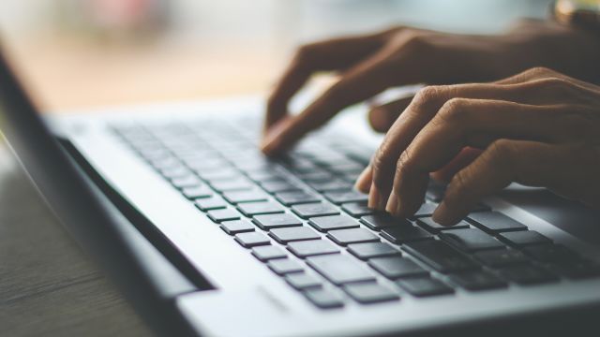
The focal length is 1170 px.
Tell me how far into the scene the black keyboard key @ [440, 256] sits, measured from the camera. (Unit: cm)
42.0 centimetres
